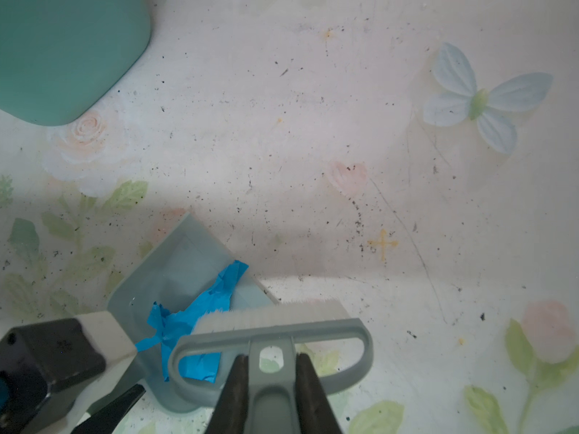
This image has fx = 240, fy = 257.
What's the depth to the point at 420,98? Around 25.1 cm.
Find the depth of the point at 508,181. Around 23.3 cm.
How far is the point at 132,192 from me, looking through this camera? Around 24.0 cm.
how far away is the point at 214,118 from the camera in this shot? Around 25.3 cm.
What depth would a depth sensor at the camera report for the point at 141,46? Around 26.3 cm.
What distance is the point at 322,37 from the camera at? Around 26.8 cm.
